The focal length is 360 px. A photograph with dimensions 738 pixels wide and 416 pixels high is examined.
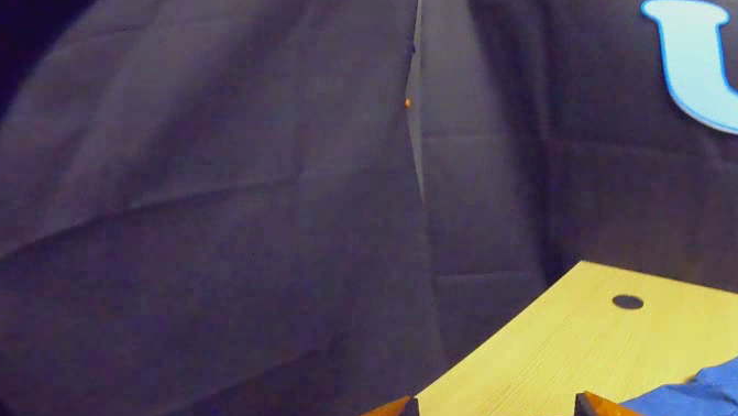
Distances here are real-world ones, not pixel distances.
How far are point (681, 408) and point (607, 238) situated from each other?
483 mm

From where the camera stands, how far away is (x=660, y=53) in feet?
1.336

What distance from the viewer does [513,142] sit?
2.236 ft

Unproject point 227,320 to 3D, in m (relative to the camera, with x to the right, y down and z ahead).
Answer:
(-0.268, 0.202, 0.569)

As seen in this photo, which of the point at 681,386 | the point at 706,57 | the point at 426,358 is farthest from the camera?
the point at 426,358

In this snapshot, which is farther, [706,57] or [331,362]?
[331,362]

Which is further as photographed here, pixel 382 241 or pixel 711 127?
pixel 382 241

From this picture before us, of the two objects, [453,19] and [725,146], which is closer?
[725,146]

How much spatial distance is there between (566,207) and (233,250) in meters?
0.657

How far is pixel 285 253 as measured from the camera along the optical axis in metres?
0.629

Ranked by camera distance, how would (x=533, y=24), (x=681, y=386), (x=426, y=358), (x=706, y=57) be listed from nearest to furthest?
(x=681, y=386), (x=706, y=57), (x=533, y=24), (x=426, y=358)

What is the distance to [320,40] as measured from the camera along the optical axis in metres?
0.657

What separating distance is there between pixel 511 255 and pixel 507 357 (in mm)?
416

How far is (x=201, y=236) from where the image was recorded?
1.869 ft

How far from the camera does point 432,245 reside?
771 millimetres

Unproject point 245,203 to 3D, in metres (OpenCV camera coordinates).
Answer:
(-0.222, -0.019, 0.606)

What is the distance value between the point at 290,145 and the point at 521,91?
1.551 ft

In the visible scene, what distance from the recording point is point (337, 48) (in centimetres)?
67.4

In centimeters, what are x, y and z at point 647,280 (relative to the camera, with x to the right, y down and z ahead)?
(49.1, 13.0, 47.0)

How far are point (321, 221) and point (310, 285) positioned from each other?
13.4 centimetres

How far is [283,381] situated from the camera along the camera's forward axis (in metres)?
0.588

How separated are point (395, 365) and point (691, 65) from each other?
912 mm

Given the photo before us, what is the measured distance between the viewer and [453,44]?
2.259 feet
